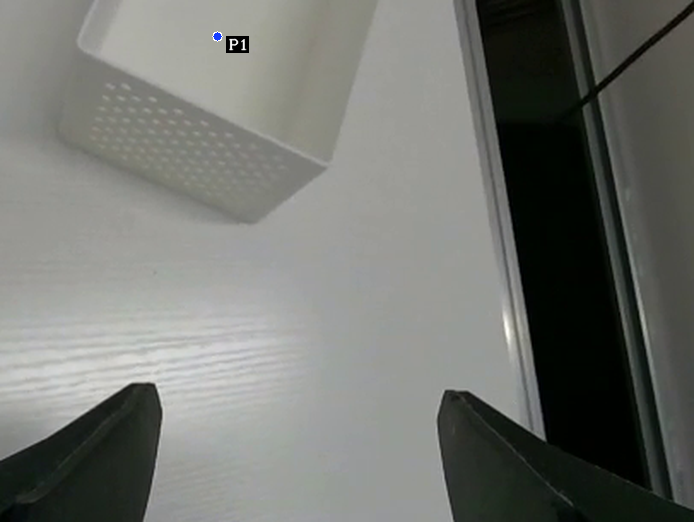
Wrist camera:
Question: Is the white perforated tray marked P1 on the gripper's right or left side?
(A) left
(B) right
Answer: (A) left

